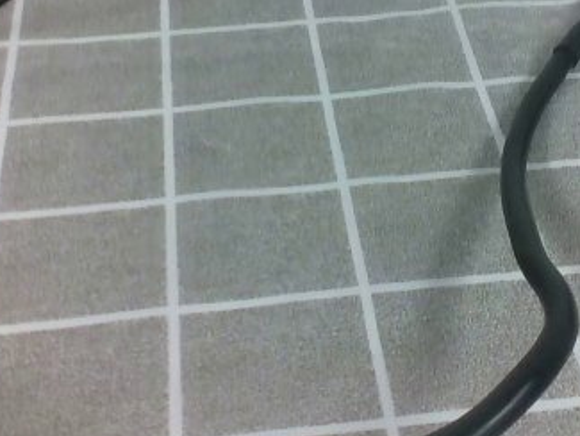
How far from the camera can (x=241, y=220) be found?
0.969ft

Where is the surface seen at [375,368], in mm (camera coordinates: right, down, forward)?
(20, 36, 258)

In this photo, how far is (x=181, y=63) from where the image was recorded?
345 mm

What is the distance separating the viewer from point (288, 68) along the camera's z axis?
0.34 metres

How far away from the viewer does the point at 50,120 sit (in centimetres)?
33.1

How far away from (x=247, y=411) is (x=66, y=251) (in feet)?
0.24

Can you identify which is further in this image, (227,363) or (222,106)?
(222,106)

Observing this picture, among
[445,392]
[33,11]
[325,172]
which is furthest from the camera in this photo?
[33,11]

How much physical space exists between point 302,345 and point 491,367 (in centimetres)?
4.5

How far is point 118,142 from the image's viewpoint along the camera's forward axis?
322mm

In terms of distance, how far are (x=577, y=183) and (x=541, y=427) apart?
7.8 centimetres

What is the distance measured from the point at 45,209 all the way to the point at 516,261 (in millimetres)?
129

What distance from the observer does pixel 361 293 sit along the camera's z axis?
0.27 metres

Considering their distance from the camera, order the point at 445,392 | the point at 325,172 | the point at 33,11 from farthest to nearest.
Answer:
the point at 33,11 → the point at 325,172 → the point at 445,392

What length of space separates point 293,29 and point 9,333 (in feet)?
0.45

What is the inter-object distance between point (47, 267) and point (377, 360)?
0.09 m

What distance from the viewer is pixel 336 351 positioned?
0.26 metres

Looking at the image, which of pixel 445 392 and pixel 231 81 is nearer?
pixel 445 392

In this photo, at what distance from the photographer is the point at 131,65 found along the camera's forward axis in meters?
0.35

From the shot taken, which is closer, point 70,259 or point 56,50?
point 70,259

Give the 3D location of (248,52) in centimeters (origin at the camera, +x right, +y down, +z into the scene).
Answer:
(-1.3, -5.3, 34.6)

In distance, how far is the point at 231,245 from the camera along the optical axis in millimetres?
289

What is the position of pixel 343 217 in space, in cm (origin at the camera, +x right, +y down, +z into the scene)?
(1.4, 0.0, 29.2)
